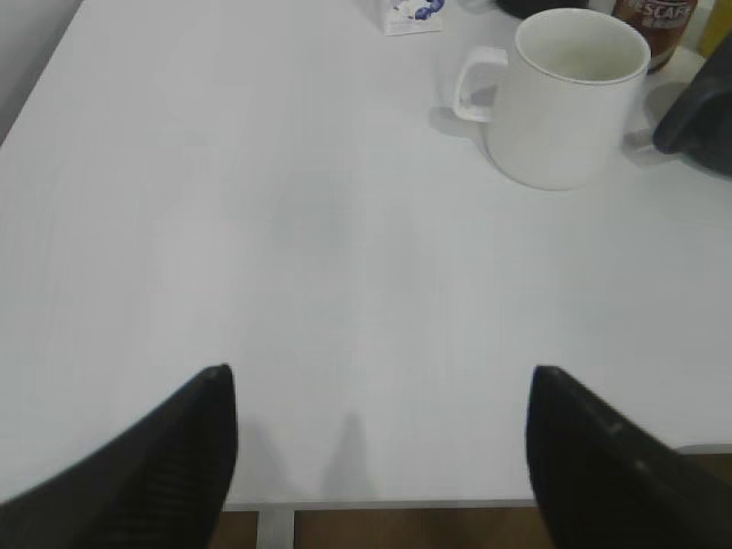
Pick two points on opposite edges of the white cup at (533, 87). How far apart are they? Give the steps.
Actual size: about 10.8 cm
Opposite edges: (466, 62), (625, 121)
Apparent size = sqrt((625 - 466)^2 + (121 - 62)^2) = 170 px
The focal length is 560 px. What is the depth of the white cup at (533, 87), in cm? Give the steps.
Depth = focal length * actual size / apparent size = 560 * 10.8 / 170 = 35.6 cm
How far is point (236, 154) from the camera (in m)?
0.415
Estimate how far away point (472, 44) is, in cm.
49.9
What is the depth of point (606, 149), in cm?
37.4
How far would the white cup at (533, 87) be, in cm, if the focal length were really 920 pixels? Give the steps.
Depth = focal length * actual size / apparent size = 920 * 10.8 / 170 = 58.4 cm
